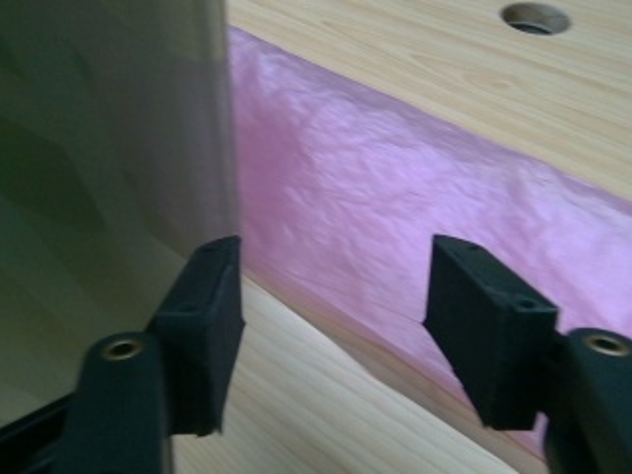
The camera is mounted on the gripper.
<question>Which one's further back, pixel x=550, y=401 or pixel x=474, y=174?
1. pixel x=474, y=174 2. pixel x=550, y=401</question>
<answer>1. pixel x=474, y=174</answer>
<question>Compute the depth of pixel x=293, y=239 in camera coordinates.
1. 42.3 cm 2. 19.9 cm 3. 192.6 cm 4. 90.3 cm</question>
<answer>2. 19.9 cm</answer>
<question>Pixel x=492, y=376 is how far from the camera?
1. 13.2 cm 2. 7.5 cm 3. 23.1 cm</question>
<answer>2. 7.5 cm</answer>
